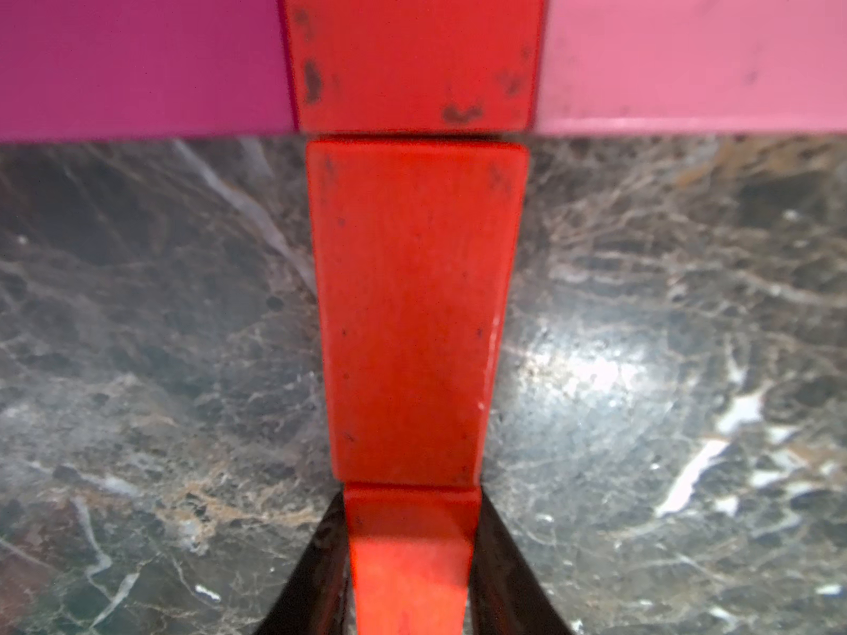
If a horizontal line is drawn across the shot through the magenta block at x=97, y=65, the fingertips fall below it.
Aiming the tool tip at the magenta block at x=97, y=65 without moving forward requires 1.5 inches to the left and 3.7 inches up.
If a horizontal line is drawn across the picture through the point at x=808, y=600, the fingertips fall above it.
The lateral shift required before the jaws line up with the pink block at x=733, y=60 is 1.5 inches to the right.
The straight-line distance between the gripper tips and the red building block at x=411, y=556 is 0.6 inches.
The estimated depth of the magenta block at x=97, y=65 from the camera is 1.7 inches.
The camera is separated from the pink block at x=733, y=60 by 1.6 inches.
